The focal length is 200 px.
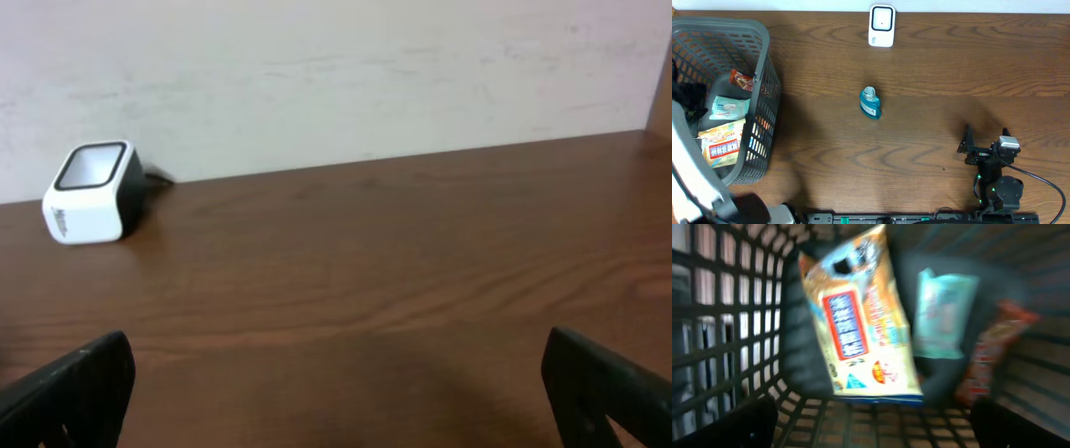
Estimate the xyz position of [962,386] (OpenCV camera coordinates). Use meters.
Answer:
(0.143, 0.080, 0.322)

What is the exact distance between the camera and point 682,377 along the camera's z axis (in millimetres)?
144

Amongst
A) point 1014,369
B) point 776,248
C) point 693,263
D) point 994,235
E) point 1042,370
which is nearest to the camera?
point 693,263

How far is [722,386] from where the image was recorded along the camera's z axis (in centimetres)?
18.5

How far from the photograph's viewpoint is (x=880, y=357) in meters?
0.259

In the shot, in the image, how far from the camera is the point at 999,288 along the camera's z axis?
306 millimetres

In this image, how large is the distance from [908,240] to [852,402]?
0.239m

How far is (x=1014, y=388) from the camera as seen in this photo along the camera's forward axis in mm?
313

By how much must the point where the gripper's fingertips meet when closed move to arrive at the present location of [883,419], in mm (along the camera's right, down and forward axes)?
(16, 83, 187)

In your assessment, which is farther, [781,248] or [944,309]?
[944,309]

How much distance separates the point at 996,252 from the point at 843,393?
276 mm

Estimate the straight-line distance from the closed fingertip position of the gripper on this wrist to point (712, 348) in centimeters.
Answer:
15.4

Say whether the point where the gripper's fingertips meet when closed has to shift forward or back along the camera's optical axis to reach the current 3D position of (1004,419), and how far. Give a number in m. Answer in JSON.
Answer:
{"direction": "back", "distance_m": 0.023}

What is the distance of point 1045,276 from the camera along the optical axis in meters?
0.270

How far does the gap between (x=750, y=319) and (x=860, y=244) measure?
0.146m

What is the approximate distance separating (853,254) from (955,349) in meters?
0.194

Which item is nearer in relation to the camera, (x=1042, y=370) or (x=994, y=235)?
(x=994, y=235)

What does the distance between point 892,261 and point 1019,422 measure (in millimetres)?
257

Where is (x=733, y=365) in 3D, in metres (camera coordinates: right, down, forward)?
(-0.136, 0.029, 0.197)

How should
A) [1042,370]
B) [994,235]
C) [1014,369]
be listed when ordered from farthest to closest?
[1014,369]
[1042,370]
[994,235]

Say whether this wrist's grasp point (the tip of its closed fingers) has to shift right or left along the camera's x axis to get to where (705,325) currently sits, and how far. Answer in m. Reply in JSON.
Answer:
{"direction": "left", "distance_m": 0.132}

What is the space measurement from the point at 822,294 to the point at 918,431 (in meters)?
0.217

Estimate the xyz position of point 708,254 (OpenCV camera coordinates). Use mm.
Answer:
(-126, -62, 153)

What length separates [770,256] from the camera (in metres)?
0.233

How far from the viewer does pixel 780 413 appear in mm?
256

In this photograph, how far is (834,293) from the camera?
0.239 m
